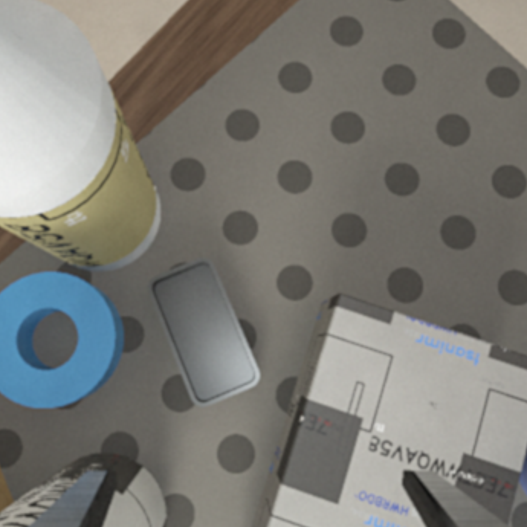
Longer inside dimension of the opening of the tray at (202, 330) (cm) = 7.0 cm
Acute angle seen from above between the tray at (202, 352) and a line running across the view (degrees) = 66°
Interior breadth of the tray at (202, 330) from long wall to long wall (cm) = 3.4 cm
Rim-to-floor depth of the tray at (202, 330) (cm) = 0.9 cm
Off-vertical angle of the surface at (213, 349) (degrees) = 90°
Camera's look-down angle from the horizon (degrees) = 78°
